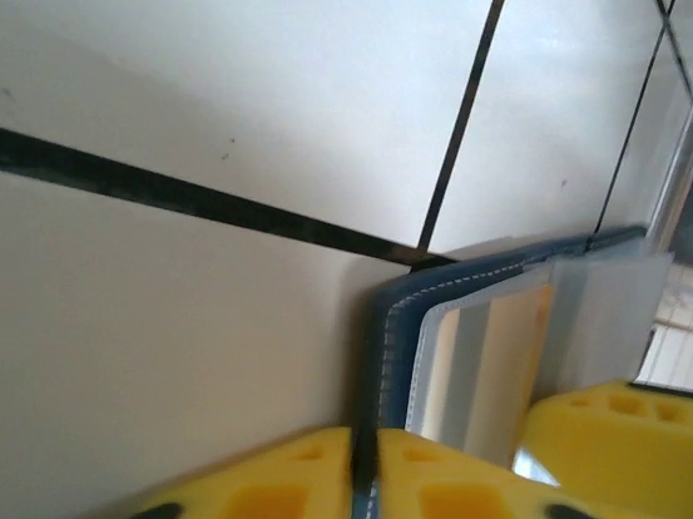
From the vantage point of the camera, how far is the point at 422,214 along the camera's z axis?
98mm

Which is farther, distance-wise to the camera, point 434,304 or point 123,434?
point 434,304

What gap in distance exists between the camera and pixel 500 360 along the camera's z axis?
122 mm

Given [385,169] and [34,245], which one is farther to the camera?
[385,169]

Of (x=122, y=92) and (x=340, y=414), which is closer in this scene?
(x=122, y=92)

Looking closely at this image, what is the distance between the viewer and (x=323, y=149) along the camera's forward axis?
0.08 metres

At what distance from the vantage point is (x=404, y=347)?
0.09 meters

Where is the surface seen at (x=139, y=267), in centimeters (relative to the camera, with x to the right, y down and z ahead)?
(-2.5, 0.1, 6.0)

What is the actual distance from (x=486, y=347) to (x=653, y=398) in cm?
7.0

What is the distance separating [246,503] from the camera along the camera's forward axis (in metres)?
0.07

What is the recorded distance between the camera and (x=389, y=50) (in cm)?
8.0

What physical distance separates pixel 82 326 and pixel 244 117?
0.03m

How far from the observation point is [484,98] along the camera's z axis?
10.2cm

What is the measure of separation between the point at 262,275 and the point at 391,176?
0.099 ft

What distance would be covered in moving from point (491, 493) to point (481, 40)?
8.1cm

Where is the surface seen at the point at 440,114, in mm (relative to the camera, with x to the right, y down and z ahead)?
(18, -27, 93)

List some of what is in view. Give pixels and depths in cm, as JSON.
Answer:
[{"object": "card holder", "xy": [387, 331], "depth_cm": 8.8}]

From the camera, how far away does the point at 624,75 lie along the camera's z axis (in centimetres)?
15.3
